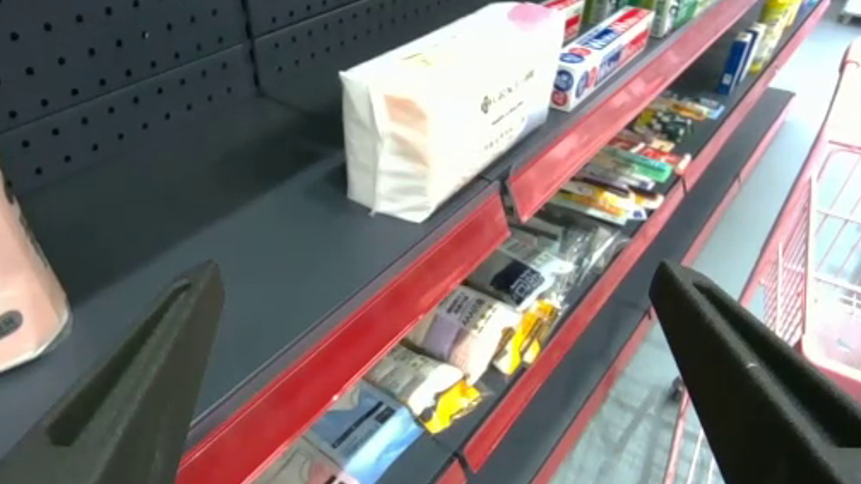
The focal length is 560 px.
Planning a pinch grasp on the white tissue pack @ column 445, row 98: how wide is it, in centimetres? 10.5
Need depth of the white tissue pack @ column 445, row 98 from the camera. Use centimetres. 36.6
